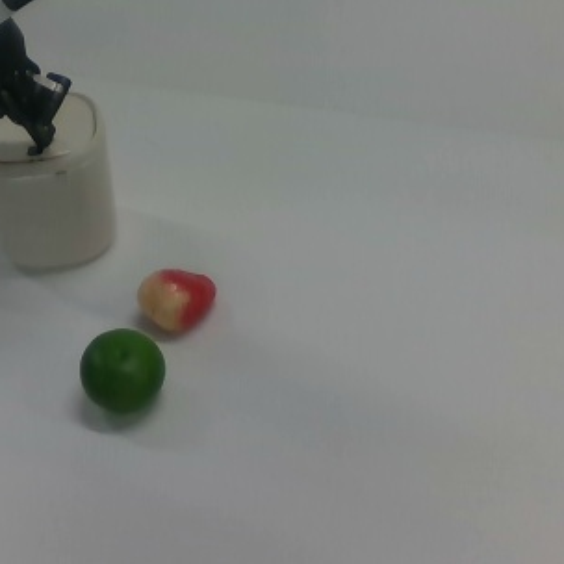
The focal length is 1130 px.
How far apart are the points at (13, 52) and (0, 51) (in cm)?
1.6
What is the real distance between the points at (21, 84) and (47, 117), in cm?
4.9
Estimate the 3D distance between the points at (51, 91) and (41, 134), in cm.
8.7
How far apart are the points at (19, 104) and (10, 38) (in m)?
0.079
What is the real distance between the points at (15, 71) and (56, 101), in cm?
4.5
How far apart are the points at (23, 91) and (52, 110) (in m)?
0.031
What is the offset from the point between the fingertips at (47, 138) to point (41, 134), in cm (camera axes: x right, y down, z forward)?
-0.4, -0.3, -2.0
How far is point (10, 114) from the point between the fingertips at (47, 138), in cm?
5.8
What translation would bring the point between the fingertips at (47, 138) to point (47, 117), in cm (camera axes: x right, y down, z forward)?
0.5, -1.8, -6.8
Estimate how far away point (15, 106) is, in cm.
101.5
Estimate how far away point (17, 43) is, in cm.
96.6
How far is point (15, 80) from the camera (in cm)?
98.4
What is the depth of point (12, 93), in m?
0.997
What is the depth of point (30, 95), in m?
1.003
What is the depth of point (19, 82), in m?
0.984
